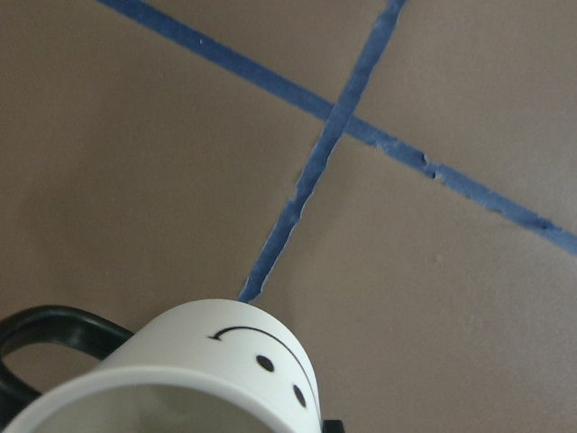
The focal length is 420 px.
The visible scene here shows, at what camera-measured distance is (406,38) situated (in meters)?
0.21

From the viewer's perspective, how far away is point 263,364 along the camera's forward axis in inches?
4.40

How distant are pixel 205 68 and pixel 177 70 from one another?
0.01 m

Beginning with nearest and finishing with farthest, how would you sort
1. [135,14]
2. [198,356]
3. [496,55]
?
1. [198,356]
2. [135,14]
3. [496,55]

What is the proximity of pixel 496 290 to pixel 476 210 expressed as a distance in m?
0.04

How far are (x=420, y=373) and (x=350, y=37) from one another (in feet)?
0.59

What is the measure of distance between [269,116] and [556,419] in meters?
0.23

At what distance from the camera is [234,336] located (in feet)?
0.40

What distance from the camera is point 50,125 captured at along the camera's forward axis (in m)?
0.19

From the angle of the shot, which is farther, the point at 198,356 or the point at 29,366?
the point at 29,366

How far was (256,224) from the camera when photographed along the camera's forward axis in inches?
8.21

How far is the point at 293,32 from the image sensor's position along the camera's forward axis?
0.20 m

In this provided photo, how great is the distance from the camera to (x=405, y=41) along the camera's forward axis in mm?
208

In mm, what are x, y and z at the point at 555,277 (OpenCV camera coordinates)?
(147, 33, 230)

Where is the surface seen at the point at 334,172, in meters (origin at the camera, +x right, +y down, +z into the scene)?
(0.023, -0.023, 0.210)

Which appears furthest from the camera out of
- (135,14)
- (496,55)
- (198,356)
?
(496,55)

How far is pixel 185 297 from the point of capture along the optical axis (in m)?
0.21

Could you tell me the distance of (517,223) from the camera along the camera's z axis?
0.735 feet

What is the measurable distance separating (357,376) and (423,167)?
0.12 meters

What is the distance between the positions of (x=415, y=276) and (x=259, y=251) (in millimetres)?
83

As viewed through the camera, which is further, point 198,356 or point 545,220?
point 545,220

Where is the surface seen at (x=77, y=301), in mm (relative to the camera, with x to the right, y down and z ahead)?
(-102, 40, 202)

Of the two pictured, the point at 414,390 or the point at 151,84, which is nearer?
the point at 151,84
